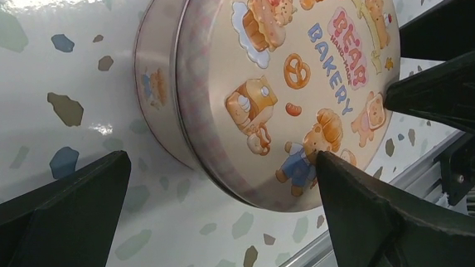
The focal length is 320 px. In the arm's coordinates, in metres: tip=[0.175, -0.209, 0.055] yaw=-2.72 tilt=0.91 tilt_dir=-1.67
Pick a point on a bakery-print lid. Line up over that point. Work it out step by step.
Bakery-print lid: at (288, 52)
Where the gripper would land: (221, 158)
Gap right in the image ≈ 0.015 m
Gap up in the image ≈ 0.047 m
Image right, in the arm's axes = (cos(yaw), sin(yaw)) = (cos(-2.72), sin(-2.72)) = (-0.912, -0.409)
Image up, in the arm's axes = (-sin(yaw), cos(yaw)) = (0.409, -0.912)
Move = gap right · image right + gap up · image up = 0.015 · (-0.912, -0.409) + 0.047 · (0.409, -0.912) = (0.006, -0.049) m
New position = tip + move = (0.175, -0.209) + (0.006, -0.049) = (0.181, -0.258) m
Length of the move = √(0.006² + (-0.049)²) = 0.049 m
Already lined up (within 0.02 m)? 0.049 ≥ 0.02, so no
